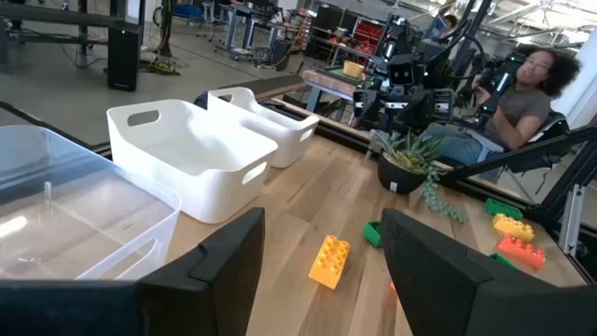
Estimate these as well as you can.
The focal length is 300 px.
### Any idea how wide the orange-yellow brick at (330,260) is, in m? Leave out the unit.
0.030

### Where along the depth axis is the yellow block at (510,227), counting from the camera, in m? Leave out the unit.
0.574

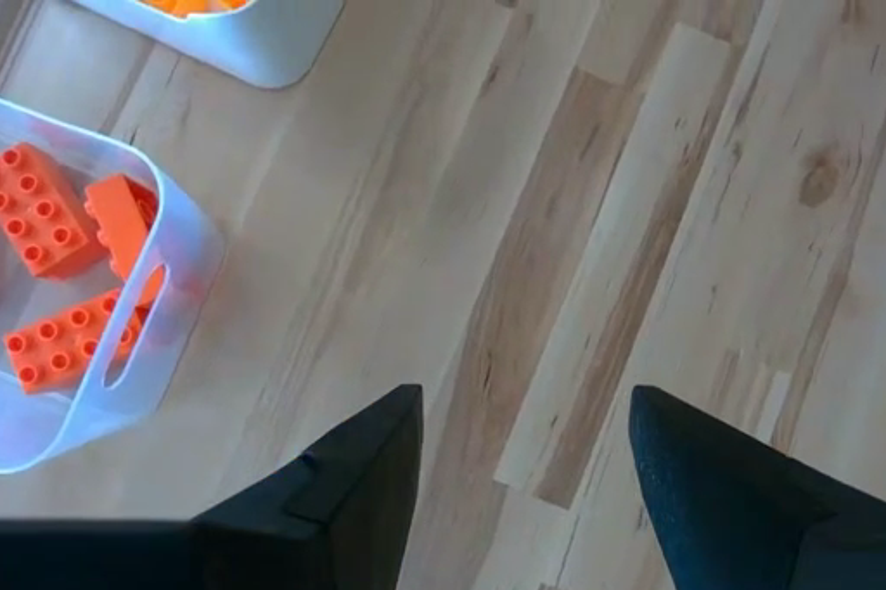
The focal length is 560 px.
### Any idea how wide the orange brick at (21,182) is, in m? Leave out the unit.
0.037

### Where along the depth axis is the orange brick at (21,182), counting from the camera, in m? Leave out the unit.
0.273

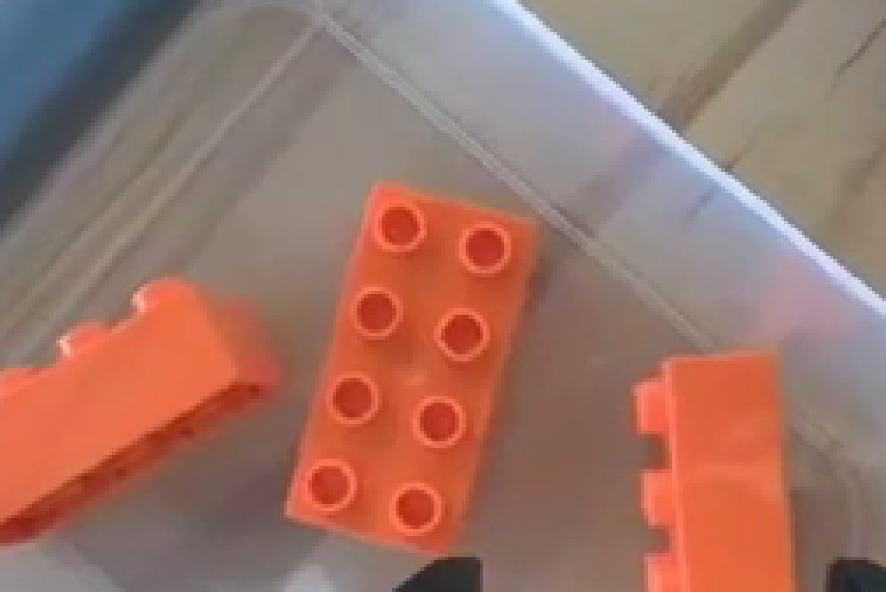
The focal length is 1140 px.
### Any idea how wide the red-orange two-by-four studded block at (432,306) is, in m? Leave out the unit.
0.031

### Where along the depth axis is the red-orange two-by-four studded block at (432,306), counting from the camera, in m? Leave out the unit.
0.204

